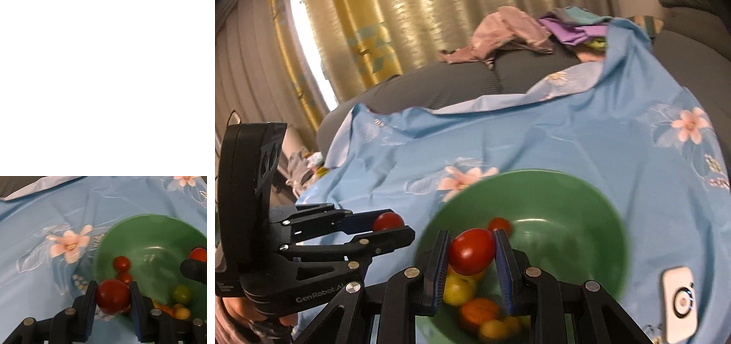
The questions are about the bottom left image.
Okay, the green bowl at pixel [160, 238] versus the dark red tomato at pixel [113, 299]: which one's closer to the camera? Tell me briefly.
That would be the dark red tomato.
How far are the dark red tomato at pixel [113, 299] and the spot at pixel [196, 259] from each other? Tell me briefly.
Around 0.076 meters.
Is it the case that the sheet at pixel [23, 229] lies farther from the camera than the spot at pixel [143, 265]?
yes
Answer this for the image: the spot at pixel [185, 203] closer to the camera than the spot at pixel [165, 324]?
no
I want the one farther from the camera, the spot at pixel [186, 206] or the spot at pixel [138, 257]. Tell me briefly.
I think the spot at pixel [186, 206].
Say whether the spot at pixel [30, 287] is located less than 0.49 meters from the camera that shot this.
yes
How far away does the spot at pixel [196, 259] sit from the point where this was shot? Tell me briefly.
The spot at pixel [196, 259] sits about 0.099 meters away.
